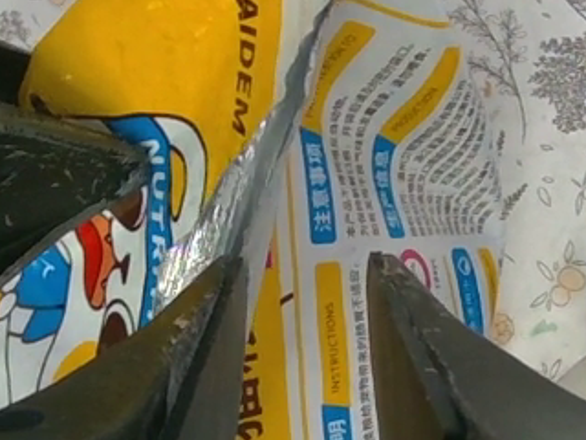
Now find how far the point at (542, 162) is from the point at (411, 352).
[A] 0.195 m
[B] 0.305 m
[B] 0.305 m
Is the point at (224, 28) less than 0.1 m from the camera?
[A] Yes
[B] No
[B] No
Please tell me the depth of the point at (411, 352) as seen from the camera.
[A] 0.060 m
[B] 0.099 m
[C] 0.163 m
[B] 0.099 m
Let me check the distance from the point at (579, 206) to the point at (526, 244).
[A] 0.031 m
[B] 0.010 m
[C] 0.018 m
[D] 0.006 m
[A] 0.031 m
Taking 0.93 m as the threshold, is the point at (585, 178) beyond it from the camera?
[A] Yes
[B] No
[B] No
